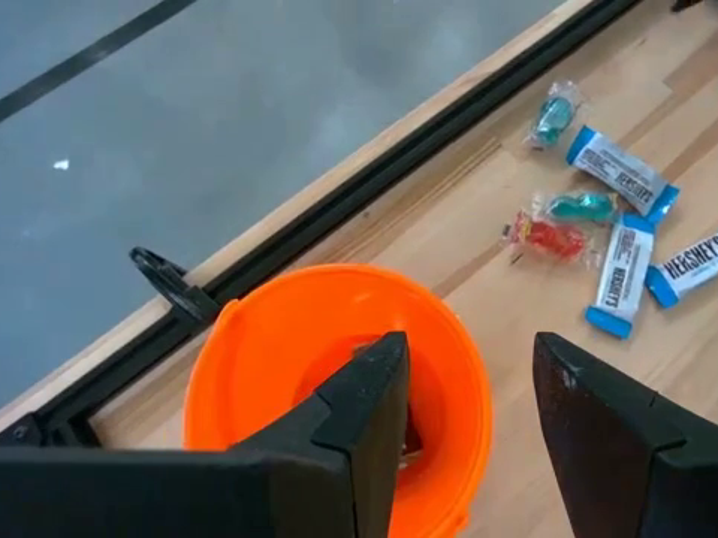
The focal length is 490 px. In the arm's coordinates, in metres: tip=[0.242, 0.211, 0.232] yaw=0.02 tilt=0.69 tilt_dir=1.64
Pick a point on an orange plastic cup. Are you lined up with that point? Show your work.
Orange plastic cup: at (274, 336)
Where the gripper would land if lowered vertically: (465, 404)
Error right in the picture ≈ -0.103 m
Error up in the picture ≈ 0.037 m
Picture right, in the arm's axes = (cos(yaw), sin(yaw)) = (cos(0.02), sin(0.02)) = (1.000, 0.020)
Picture up, in the arm's axes = (-sin(yaw), cos(yaw)) = (-0.020, 1.000)
Move = error right * picture right + error up * picture up = -0.103 * (1.000, 0.020) + 0.037 * (-0.020, 1.000) = (-0.104, 0.035) m
Goal = tip + move = (0.242, 0.211) + (-0.104, 0.035) = (0.138, 0.246) m
Distance to move = sqrt((-0.104)^2 + 0.035^2) = 0.110 m
Lined up (within 0.02 m)? 0.110 >= 0.02, so no
